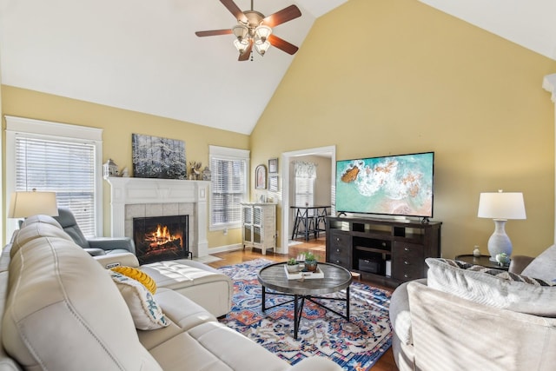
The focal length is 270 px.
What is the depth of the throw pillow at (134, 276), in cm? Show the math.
Opposite edges: (113, 266), (156, 291)
Actual size ≈ 31.7 cm
Size in pixels = √((156 - 113)² + (291 - 266)²) = 50 px
Distance = focal length · actual size / size in pixels = 270 · 31.7 / 50 = 171.2 cm
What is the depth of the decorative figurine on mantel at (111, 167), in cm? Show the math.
Opposite edges: (109, 158), (109, 177)
Actual size ≈ 28.6 cm
Size in pixels = 177 - 158 = 19 px
Distance = focal length · actual size / size in pixels = 270 · 28.6 / 19 = 406.4 cm
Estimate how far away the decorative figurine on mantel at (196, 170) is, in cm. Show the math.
Opposite edges: (195, 161), (195, 180)
Actual size ≈ 36.4 cm
Size in pixels = 180 - 161 = 19 px
Distance = focal length · actual size / size in pixels = 270 · 36.4 / 19 = 517.3 cm
